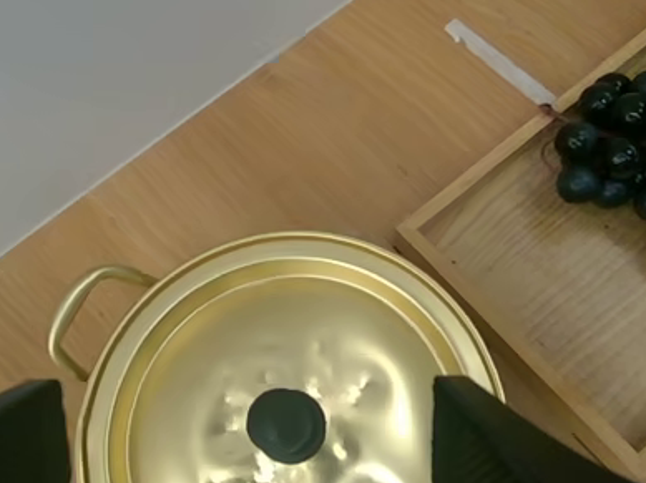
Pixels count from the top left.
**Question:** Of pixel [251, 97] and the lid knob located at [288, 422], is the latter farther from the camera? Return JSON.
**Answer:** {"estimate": false}

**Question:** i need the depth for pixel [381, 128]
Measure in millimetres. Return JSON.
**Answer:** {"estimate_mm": 389}

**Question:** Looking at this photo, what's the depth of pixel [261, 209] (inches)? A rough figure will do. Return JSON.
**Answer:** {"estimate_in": 15}

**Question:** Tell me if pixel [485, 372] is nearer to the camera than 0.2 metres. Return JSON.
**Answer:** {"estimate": false}

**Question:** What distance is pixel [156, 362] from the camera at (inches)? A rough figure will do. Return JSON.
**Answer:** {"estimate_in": 11}

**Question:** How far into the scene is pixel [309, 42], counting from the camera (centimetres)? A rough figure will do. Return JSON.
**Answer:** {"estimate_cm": 42}

